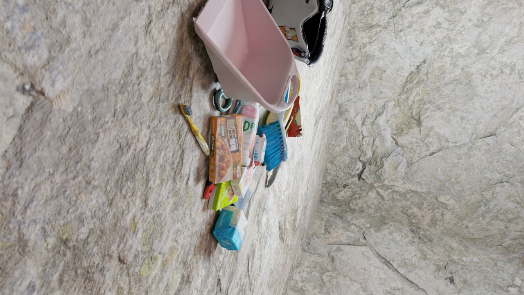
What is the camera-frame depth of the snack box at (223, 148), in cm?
85.2
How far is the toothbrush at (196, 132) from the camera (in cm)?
75.1
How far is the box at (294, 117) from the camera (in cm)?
132.0
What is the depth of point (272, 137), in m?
1.020
